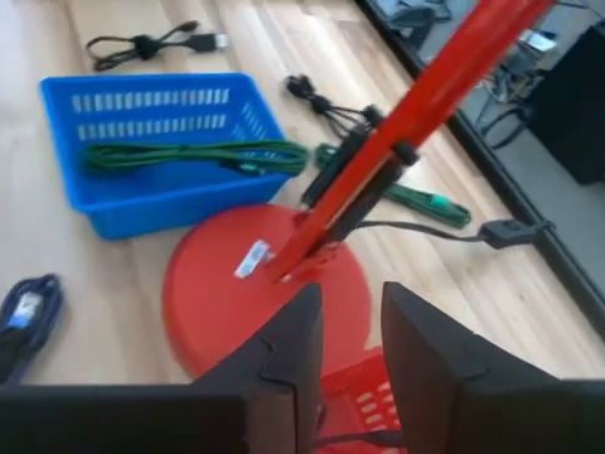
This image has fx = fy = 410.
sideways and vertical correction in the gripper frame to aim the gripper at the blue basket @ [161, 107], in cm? 14cm left and 3cm up
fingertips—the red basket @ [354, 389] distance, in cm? about 19cm
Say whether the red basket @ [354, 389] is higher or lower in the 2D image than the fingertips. lower
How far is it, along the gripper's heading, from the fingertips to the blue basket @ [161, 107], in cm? about 25cm
